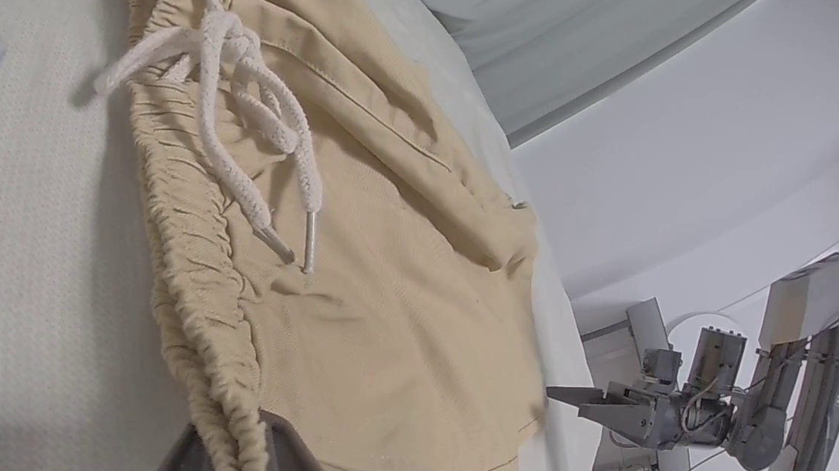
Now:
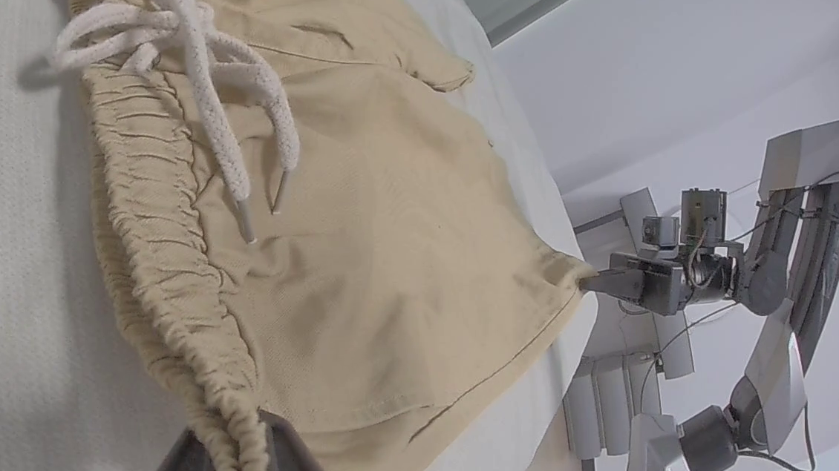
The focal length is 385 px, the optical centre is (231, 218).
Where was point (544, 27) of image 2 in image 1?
[563, 132]
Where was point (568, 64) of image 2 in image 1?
[584, 170]
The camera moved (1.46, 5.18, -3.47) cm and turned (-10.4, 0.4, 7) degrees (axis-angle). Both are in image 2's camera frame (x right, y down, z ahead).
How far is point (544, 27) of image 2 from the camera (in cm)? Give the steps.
In image 1: (563, 132)
Lens distortion: too large to triangulate
Depth by eye ≈ 151.2 cm
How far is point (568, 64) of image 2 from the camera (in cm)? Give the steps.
In image 1: (584, 170)
Lens distortion: too large to triangulate
Depth by eye ≈ 147.3 cm
